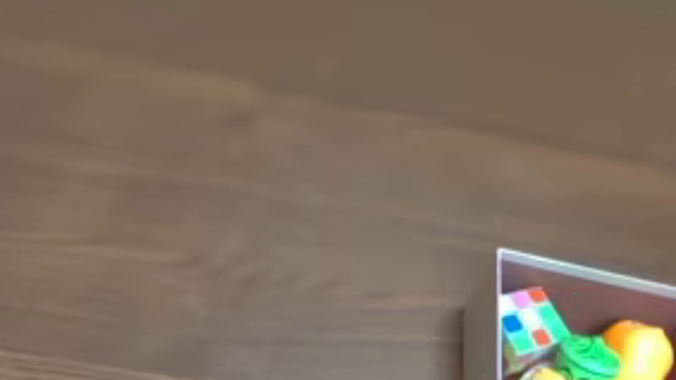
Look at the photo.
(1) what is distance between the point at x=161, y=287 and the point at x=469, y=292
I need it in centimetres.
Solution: Straight line: 28.2 cm.
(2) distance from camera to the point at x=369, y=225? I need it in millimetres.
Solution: The depth is 755 mm.
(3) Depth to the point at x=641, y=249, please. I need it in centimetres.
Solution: It's 80.5 cm away.
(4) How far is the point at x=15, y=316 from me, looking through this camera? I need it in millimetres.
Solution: Close to 617 mm.
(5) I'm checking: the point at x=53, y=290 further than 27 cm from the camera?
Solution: Yes.
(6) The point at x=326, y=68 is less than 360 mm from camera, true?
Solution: No.
